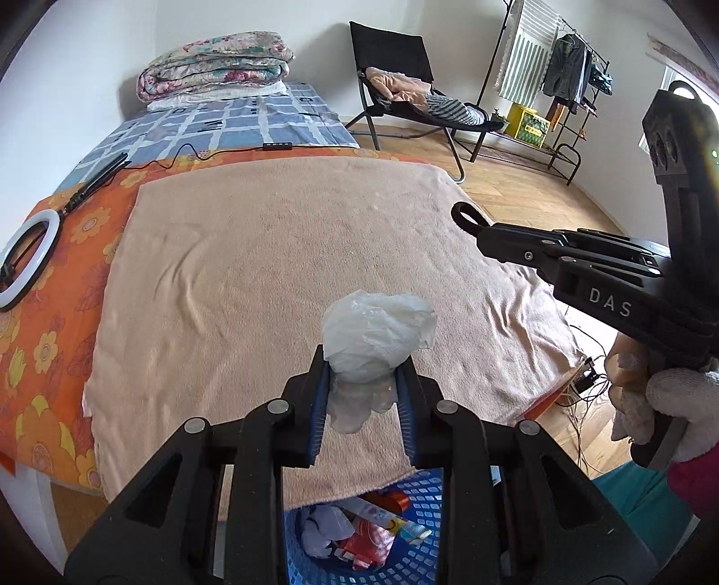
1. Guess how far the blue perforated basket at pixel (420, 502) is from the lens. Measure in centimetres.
33.0 cm.
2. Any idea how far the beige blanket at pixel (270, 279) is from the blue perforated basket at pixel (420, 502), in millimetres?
403 mm.
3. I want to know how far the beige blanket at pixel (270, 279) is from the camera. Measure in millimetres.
307 mm.
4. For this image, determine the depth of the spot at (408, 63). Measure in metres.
1.272 m.
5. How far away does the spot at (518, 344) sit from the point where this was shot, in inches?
12.7 in.
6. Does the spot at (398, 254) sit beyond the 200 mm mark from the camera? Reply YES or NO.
YES.
